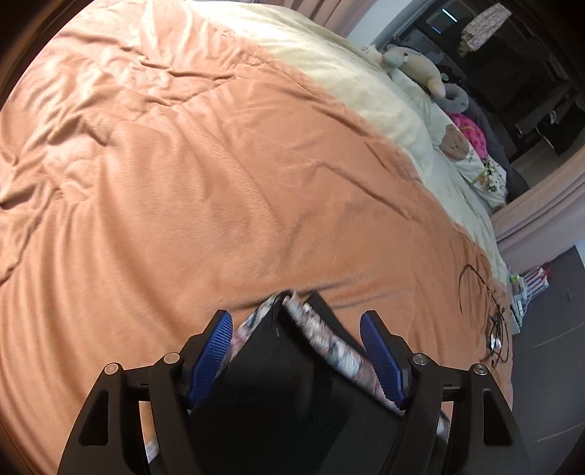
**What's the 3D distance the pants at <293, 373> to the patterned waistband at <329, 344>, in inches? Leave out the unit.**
1.4

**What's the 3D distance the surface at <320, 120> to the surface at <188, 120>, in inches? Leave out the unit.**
8.8

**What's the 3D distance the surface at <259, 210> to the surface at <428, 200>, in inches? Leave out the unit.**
15.5

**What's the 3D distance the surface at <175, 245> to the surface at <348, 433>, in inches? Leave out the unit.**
8.3

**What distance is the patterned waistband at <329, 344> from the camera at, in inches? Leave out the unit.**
6.0

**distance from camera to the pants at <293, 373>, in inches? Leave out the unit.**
6.0

